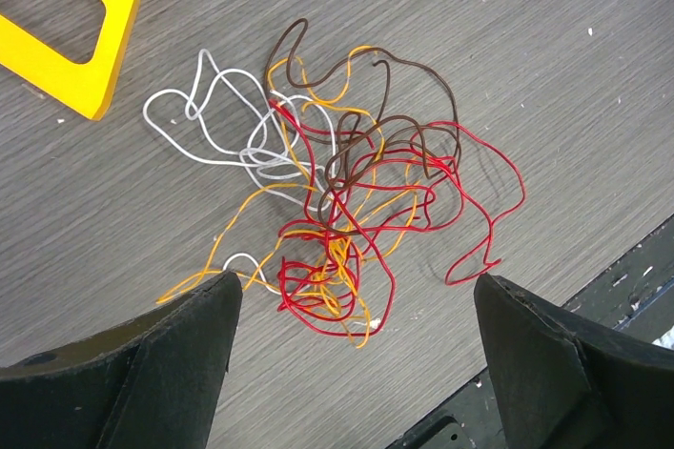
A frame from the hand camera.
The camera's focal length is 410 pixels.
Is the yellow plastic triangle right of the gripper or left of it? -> left
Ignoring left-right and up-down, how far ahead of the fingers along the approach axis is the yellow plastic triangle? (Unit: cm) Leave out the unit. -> 11
